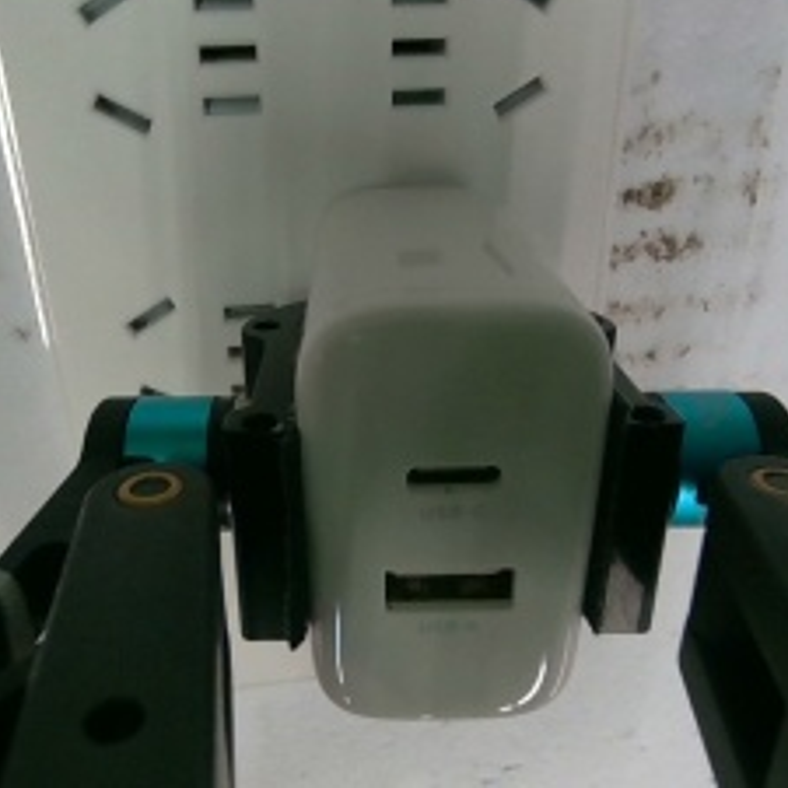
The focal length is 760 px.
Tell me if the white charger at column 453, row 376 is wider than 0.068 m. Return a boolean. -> False
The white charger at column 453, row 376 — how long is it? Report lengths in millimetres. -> Looks like 69 mm.
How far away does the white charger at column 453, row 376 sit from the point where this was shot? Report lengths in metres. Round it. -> The camera is 0.07 m from the white charger at column 453, row 376.
